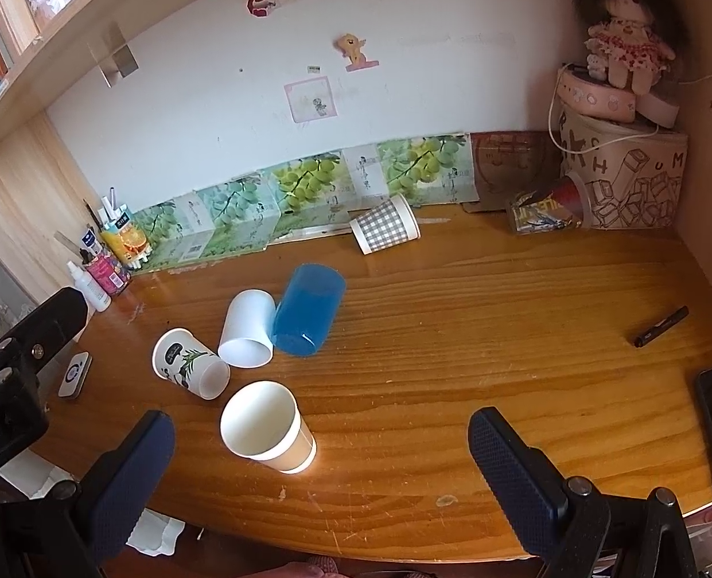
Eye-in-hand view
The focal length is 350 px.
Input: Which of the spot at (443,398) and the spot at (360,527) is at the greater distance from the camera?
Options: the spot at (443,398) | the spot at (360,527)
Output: the spot at (443,398)
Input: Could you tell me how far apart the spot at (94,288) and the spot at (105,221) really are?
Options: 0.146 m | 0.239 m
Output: 0.146 m
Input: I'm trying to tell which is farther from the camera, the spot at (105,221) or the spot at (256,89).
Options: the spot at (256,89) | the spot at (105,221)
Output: the spot at (105,221)
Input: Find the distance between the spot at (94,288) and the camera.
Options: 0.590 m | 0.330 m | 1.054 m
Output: 0.590 m
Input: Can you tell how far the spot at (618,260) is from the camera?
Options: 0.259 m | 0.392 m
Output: 0.392 m
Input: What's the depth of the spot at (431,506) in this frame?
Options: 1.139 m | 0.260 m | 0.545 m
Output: 0.260 m
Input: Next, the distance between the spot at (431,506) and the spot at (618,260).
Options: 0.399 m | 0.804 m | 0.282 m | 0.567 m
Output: 0.399 m
